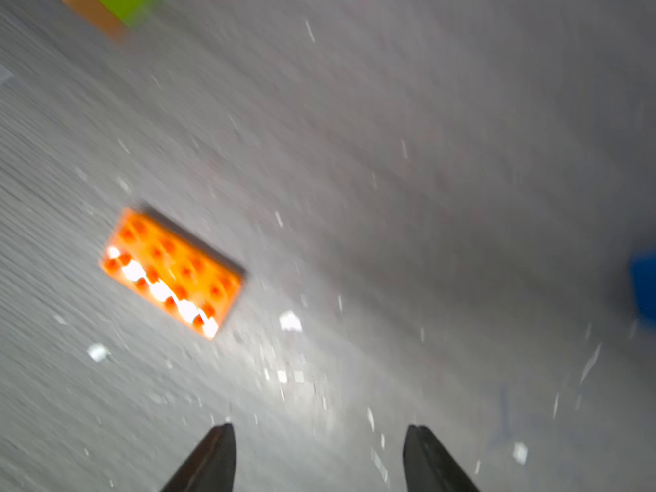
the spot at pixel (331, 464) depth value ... 17.4 cm
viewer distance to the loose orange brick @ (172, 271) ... 16.0 cm
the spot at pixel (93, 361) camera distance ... 17.8 cm
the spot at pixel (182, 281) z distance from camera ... 16.0 cm
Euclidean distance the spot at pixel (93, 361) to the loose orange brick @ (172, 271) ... 7.1 cm
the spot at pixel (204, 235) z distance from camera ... 16.8 cm
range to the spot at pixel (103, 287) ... 17.4 cm
